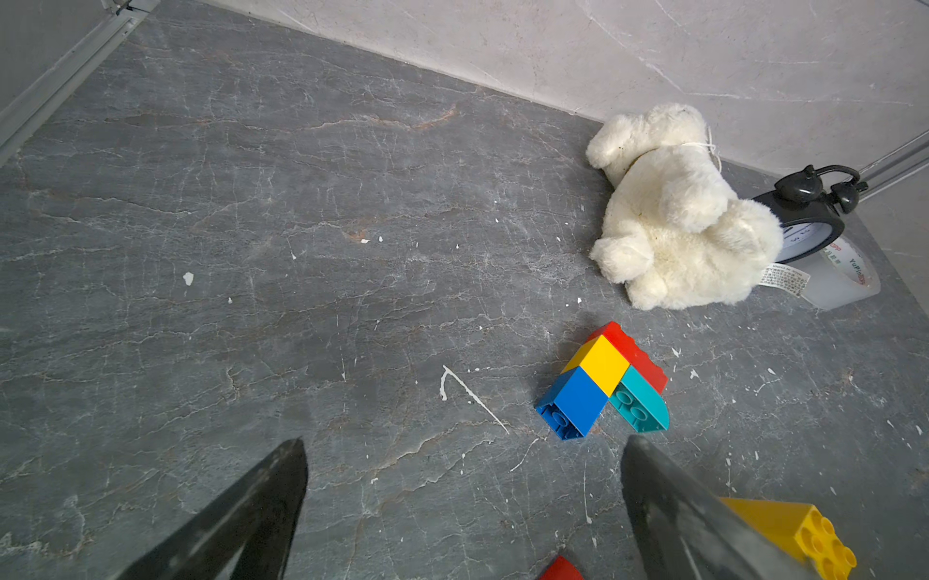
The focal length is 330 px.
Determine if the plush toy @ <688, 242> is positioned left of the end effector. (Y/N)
N.

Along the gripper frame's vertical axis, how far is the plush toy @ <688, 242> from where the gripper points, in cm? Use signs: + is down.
2.4

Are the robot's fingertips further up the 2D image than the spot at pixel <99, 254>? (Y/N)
N.

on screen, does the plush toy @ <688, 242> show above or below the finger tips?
Above.

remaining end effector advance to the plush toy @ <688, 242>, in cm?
22.6

